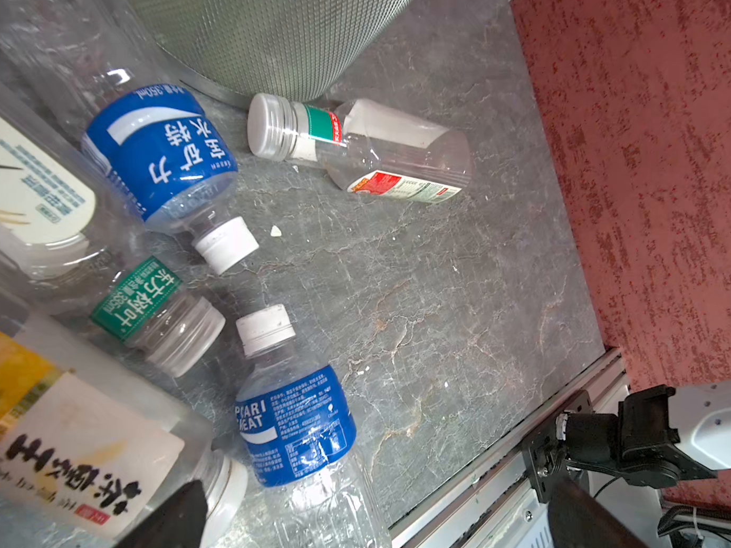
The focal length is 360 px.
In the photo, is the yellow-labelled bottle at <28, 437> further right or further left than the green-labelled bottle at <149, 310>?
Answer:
Left
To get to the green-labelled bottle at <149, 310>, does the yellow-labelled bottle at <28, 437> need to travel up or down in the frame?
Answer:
Up
